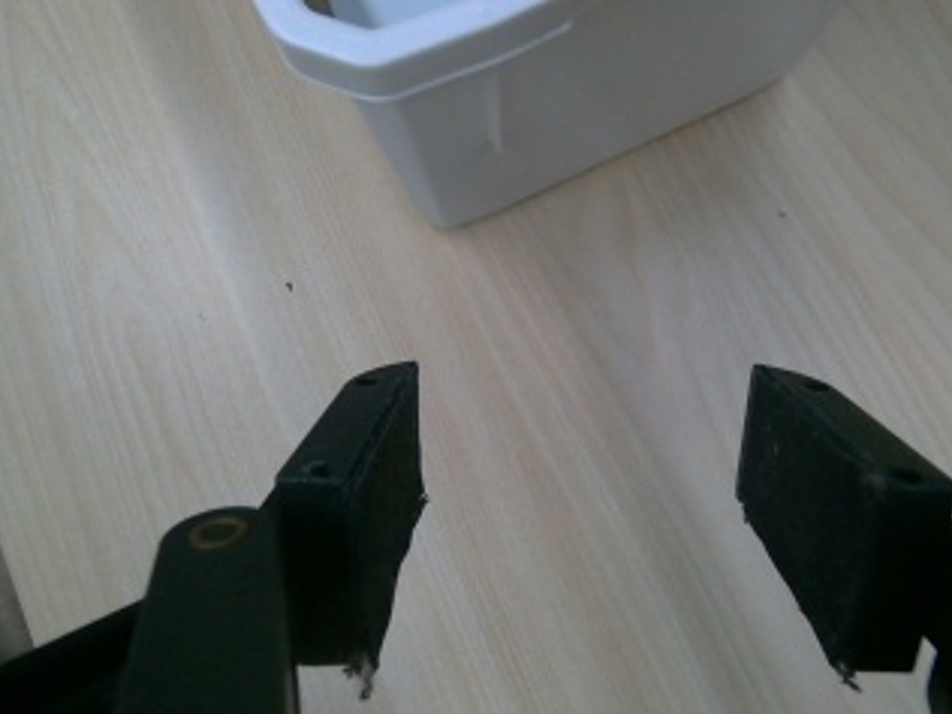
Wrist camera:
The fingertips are 12.7 cm off the work surface.
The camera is 24.0 cm above the work surface.
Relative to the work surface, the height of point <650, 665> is 0.0 cm.
